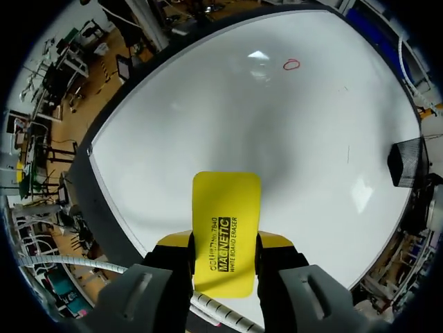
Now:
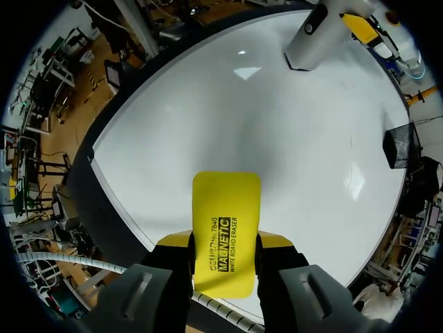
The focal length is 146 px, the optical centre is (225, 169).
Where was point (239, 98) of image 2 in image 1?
[238, 100]
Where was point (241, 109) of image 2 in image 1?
[239, 111]
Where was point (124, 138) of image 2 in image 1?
[122, 134]
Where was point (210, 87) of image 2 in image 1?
[208, 85]
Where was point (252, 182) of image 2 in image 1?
moved
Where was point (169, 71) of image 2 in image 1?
[171, 67]
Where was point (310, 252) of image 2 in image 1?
hidden
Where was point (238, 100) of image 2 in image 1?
[237, 102]
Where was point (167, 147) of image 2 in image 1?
[159, 147]
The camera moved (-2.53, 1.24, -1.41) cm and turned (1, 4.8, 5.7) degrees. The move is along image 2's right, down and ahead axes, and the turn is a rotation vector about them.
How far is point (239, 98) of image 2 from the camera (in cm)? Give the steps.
Match in image 1: (238, 100)
Lens distortion: too large to triangulate
Estimated depth ≈ 18.2 cm
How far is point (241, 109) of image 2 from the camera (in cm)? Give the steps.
Match in image 1: (239, 111)
Lens distortion: too large to triangulate
Estimated depth ≈ 18.1 cm
